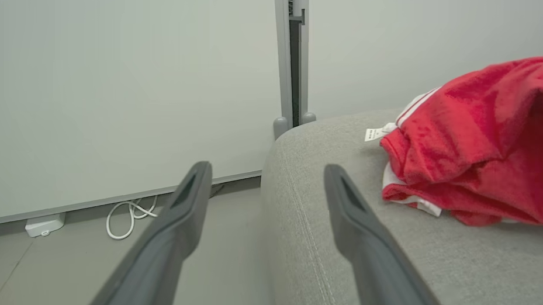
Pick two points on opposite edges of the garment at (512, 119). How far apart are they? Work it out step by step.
Real size ≈ 13.4 cm
Edges: (512, 61), (512, 220)
Size in pixels = 220 − 61 = 159 px
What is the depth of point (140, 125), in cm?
69.4
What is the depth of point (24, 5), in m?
0.522
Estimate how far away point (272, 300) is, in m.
0.582
